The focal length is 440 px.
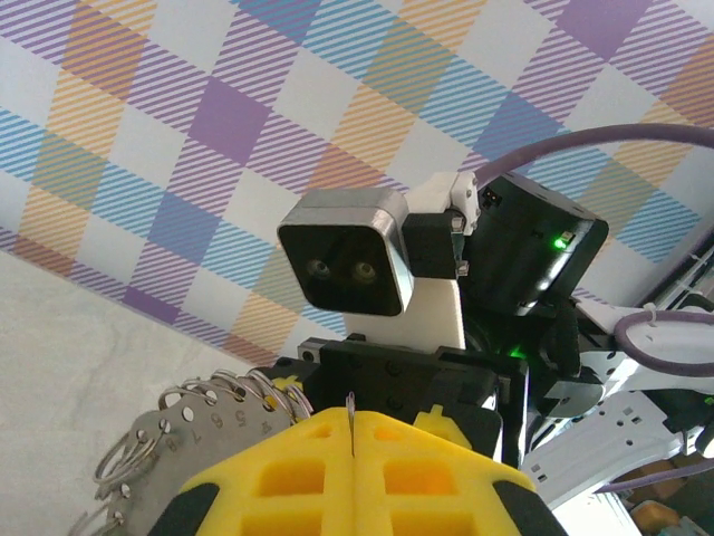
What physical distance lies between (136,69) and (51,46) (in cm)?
10.8

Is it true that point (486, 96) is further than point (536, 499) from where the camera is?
Yes

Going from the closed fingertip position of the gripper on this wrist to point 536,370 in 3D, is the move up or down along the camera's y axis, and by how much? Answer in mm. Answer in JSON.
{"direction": "down", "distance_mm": 21}

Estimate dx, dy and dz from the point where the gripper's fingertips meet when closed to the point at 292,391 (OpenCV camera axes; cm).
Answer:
(-2.1, 0.7, 5.8)

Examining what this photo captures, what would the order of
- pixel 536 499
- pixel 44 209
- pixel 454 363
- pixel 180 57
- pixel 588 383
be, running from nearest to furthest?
1. pixel 536 499
2. pixel 454 363
3. pixel 588 383
4. pixel 180 57
5. pixel 44 209

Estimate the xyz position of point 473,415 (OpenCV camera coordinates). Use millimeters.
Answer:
(38, 45, 135)

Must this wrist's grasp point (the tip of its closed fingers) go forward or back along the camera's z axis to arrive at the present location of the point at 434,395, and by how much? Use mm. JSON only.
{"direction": "forward", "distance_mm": 52}

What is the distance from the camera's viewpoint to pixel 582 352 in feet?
0.85

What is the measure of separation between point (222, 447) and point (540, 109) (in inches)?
23.58

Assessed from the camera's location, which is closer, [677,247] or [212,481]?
[212,481]

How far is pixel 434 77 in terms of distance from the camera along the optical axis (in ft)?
1.86

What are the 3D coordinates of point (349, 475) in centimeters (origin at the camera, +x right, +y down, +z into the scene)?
(0.0, 3.1, 6.6)

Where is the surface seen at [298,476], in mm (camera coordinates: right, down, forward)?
(-9, 34, 72)

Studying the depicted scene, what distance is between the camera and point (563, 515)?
29.27 inches

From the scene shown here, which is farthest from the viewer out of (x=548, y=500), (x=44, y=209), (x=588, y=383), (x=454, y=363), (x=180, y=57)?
(x=44, y=209)

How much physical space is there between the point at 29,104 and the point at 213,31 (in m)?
0.28

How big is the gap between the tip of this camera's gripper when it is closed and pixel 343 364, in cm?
8.4

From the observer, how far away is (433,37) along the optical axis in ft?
1.79

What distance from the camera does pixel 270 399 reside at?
0.442 feet

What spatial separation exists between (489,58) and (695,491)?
8.867 feet

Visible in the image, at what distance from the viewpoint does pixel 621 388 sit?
301 millimetres

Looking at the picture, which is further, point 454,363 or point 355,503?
point 454,363

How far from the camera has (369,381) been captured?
0.565 feet

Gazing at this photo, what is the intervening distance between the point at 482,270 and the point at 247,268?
517 mm

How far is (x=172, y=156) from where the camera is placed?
0.61m

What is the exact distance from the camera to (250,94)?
0.58 metres

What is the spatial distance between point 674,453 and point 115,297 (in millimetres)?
749
